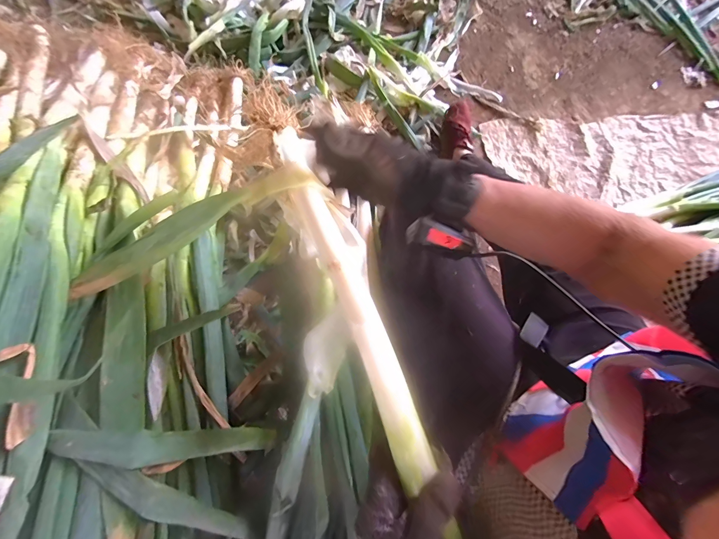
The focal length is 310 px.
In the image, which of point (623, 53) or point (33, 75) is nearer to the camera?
point (33, 75)

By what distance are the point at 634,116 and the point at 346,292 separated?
1.308 m

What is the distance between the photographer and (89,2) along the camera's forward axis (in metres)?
1.235

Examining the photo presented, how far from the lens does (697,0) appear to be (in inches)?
43.93

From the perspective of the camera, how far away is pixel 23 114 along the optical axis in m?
0.461

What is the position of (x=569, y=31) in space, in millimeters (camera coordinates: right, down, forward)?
(757, -858, 1133)

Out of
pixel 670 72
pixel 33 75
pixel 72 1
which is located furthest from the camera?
pixel 72 1

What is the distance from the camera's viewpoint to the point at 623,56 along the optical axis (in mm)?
1092

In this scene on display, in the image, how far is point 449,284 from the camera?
0.412m

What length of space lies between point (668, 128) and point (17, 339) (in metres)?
1.600

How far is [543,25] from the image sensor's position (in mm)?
1149

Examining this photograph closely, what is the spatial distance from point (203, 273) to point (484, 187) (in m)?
0.417

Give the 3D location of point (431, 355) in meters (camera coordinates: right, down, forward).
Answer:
(0.092, 0.109, 0.400)

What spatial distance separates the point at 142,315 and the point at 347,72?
2.995 ft

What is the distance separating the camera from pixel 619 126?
1.022 m

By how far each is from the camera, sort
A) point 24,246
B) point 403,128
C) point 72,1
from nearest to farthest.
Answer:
point 24,246
point 403,128
point 72,1

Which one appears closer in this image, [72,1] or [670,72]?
[670,72]

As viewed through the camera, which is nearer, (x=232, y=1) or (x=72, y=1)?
(x=232, y=1)

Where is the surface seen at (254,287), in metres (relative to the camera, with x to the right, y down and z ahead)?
(-0.179, 0.031, 0.536)

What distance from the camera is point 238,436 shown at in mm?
411

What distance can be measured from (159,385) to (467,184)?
410 mm

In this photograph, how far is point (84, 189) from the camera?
1.381 feet

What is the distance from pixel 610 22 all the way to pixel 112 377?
1716mm
